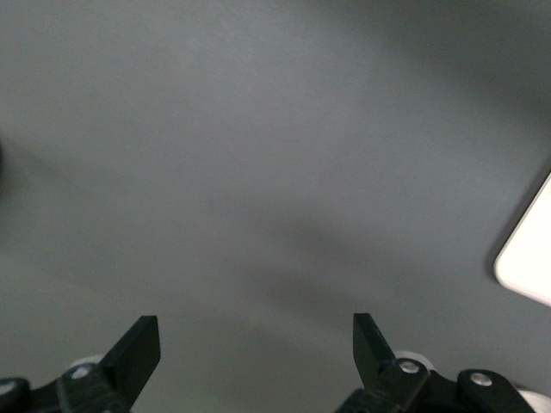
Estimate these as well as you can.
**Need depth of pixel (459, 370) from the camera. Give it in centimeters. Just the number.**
50.8

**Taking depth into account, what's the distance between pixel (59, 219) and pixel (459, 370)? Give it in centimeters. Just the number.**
63.0

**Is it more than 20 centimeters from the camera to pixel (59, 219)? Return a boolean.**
true

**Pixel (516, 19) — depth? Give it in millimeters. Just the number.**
389

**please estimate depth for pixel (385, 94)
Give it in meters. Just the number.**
0.413

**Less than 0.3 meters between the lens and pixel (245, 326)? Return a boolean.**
false

